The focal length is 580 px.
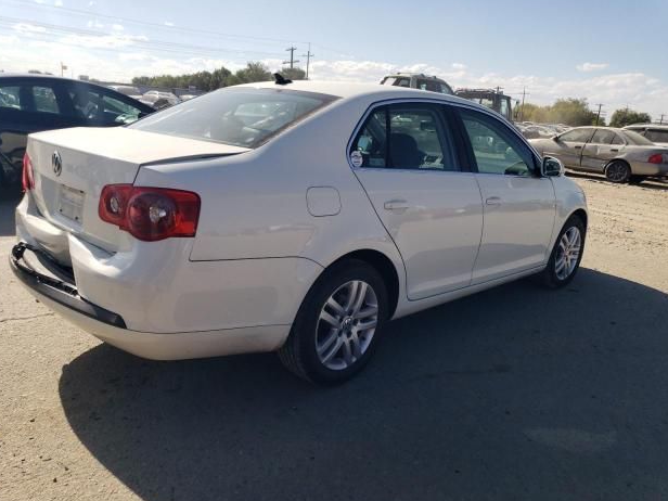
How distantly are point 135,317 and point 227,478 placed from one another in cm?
80

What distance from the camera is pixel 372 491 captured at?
2507 millimetres

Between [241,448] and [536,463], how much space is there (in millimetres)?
1408

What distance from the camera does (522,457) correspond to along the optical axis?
9.30 feet

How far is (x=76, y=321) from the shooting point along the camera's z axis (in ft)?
9.05

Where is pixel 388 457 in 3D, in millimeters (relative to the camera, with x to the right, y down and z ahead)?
(258, 974, 2751)

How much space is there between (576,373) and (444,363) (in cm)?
86

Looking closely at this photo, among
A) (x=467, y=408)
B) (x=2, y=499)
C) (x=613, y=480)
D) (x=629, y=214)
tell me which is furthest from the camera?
(x=629, y=214)

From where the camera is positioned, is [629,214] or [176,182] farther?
[629,214]

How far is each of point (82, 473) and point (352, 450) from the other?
3.93 feet

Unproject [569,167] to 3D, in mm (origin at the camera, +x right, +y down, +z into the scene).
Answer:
(6861, -2414, 16995)

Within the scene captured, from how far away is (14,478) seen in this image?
241 centimetres

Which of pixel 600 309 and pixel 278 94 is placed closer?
pixel 278 94

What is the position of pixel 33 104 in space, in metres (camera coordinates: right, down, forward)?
(-3.98, -1.93, 7.70)

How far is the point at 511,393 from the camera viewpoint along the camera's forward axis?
3465mm

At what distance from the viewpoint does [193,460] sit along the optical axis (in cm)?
262

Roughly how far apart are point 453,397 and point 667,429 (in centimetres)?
115

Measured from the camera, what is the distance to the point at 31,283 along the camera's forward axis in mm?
3002

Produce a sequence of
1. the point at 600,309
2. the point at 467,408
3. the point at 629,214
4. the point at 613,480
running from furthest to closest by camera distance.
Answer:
the point at 629,214, the point at 600,309, the point at 467,408, the point at 613,480

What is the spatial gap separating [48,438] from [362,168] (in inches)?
81.6

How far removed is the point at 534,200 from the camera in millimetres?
4697

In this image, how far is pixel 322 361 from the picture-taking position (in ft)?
10.7

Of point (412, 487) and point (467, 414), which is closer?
point (412, 487)
